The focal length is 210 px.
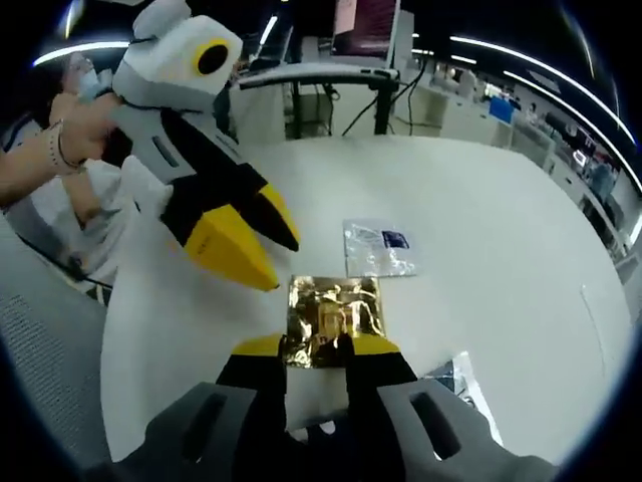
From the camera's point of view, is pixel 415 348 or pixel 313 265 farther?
pixel 313 265

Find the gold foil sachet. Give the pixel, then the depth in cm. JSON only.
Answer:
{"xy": [334, 321], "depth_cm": 12.9}

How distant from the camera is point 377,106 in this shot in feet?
1.528

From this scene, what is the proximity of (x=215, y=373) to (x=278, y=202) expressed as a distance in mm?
121

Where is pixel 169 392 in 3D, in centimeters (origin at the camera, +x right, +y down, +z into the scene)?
(-9.9, 10.0, 8.8)

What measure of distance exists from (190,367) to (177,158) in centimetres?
12.7

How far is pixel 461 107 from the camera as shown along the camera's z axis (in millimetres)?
1679

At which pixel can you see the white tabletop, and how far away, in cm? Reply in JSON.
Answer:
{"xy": [482, 201], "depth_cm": 22.8}

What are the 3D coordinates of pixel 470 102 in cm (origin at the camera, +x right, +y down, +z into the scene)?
(178.1, -161.8, 158.0)

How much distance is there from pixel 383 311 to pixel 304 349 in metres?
0.058

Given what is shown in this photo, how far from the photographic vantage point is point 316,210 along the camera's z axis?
0.680 ft

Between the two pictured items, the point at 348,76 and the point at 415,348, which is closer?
the point at 415,348

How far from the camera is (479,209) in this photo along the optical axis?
21.6 centimetres

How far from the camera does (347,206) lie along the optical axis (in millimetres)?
212

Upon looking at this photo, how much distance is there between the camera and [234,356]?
0.077m

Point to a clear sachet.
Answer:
(379,248)

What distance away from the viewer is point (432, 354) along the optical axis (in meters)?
0.110

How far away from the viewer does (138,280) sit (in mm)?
147

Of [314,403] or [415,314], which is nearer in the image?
[314,403]

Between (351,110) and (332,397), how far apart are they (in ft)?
6.089
